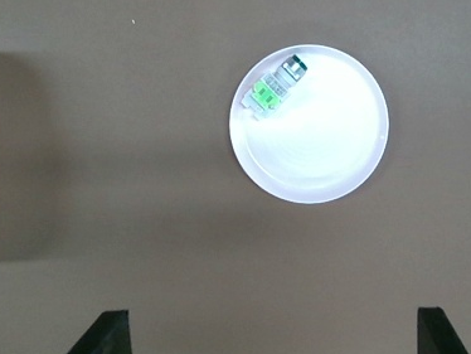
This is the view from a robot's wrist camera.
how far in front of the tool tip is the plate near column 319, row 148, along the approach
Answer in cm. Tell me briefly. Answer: 42.1 centimetres more.
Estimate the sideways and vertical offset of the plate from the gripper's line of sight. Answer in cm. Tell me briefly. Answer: That's 3.0 centimetres to the right and 0.2 centimetres up.
